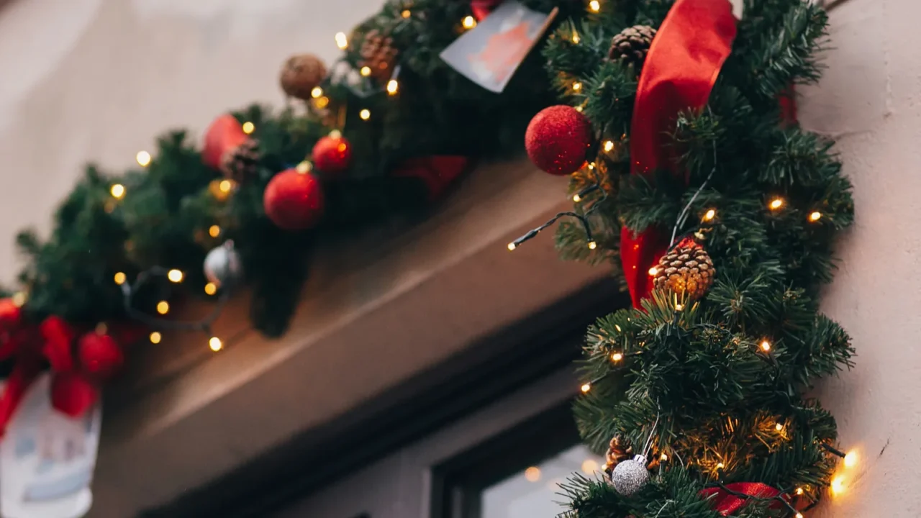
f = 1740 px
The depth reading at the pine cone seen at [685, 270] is 1.44 m.
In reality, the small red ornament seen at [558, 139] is 0.06 m wide.
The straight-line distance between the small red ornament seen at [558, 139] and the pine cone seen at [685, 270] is 0.18 m.
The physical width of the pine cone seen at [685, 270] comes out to 0.05 m.
